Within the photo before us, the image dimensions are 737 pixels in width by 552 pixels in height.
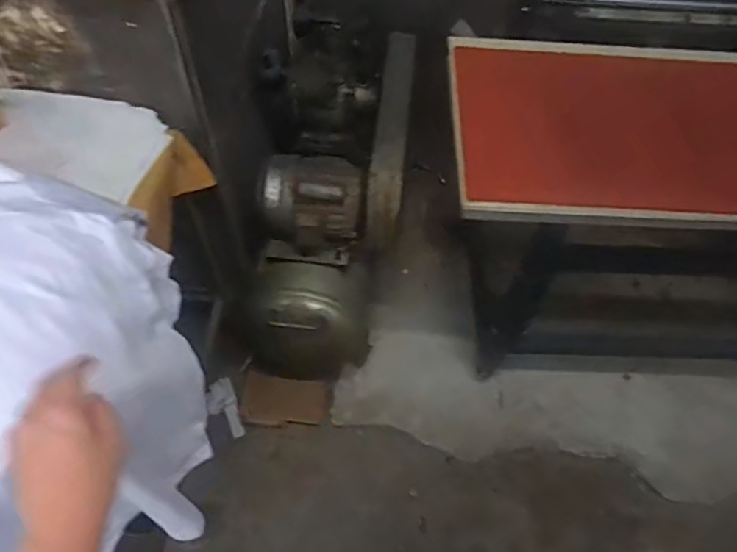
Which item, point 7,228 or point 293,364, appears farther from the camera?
point 293,364

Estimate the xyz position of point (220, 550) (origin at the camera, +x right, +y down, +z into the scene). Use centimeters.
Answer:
(-33.8, 62.7, 124.7)

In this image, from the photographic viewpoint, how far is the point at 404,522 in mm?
1290

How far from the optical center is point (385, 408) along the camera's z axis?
1.421 m

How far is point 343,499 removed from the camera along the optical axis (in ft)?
4.328

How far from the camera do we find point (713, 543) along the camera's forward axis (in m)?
1.275

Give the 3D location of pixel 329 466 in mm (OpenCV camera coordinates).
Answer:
(-98, 477, 1360)

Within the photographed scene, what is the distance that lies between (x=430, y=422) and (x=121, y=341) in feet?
3.102

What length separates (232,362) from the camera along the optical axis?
148.3 cm

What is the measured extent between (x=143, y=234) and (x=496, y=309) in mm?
960

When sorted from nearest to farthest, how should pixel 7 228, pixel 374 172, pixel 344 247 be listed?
pixel 7 228
pixel 374 172
pixel 344 247

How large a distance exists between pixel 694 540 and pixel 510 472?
449 millimetres

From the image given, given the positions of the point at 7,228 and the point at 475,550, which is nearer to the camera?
the point at 7,228

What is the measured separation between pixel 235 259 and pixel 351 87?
1.660 feet

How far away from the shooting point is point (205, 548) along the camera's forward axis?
124.4 cm

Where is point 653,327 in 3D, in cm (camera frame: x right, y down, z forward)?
(83.0, 15.0, 156.2)

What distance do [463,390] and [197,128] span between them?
928 millimetres

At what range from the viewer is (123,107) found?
3.085 ft

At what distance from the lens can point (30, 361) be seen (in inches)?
21.83

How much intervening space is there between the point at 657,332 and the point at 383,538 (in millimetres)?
965

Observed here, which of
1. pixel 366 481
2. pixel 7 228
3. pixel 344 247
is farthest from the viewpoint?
pixel 366 481

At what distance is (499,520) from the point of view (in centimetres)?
129.6

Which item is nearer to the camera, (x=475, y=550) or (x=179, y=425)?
(x=179, y=425)
